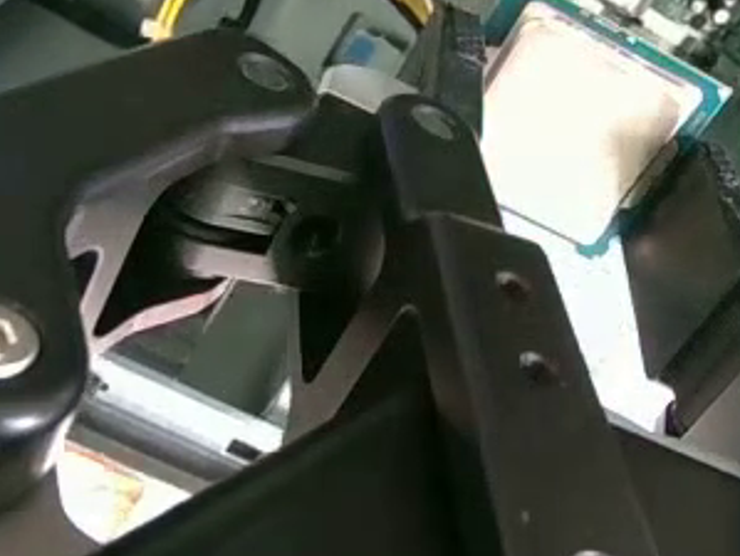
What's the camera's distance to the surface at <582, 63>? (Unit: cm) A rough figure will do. 14 cm.
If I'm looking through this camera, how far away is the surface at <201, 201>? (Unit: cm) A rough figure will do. 11 cm.
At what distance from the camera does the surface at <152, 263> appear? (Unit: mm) 107 mm.
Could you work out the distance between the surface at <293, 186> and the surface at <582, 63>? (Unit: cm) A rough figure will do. 6 cm.
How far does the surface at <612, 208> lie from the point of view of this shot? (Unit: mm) 155 mm.
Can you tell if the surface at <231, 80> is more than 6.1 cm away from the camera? Yes.
